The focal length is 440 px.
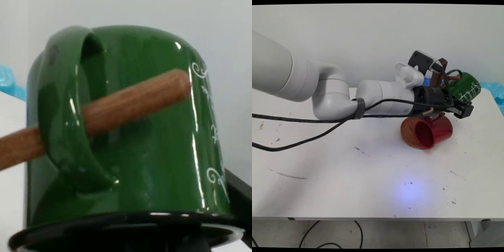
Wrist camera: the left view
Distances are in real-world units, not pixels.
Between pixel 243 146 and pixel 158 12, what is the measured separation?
35.9 centimetres

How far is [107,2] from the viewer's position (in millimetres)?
926

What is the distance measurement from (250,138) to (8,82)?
549 mm

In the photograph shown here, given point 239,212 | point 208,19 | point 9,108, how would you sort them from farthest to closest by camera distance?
point 208,19 > point 9,108 > point 239,212

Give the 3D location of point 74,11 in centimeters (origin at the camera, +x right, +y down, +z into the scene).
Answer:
(-11.2, -24.9, 96.5)

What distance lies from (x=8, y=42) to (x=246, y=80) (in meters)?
0.525

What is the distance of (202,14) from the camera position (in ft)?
2.849

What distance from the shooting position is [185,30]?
0.899m

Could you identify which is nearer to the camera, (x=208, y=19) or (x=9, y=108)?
(x=9, y=108)

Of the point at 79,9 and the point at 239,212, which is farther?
the point at 79,9

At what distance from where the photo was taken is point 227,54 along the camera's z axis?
89.5 centimetres

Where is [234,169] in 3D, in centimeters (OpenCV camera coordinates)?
(25.9, 10.3, 105.1)

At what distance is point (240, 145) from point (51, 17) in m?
0.515

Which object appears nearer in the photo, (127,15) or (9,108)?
(9,108)

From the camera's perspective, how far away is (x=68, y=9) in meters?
0.966

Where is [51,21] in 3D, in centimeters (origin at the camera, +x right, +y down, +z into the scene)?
(-16.6, -23.5, 99.8)

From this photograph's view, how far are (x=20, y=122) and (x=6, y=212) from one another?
15.2cm

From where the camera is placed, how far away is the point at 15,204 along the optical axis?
1.526ft

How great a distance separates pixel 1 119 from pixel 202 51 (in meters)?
0.489

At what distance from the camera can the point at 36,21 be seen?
101.1cm

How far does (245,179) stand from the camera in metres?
1.059

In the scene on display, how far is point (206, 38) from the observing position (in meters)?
0.893

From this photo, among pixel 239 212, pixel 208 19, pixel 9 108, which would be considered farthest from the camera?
pixel 208 19
